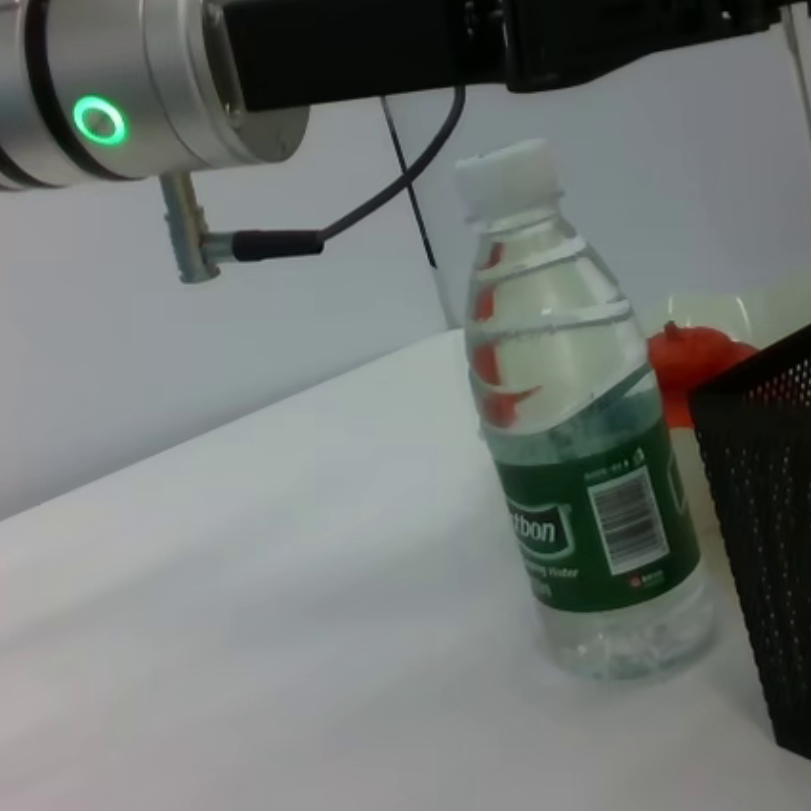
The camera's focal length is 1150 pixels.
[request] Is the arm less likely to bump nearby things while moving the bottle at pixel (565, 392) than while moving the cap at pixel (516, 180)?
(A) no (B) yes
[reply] (A) no
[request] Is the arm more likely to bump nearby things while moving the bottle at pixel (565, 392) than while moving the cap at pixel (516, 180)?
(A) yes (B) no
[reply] (A) yes
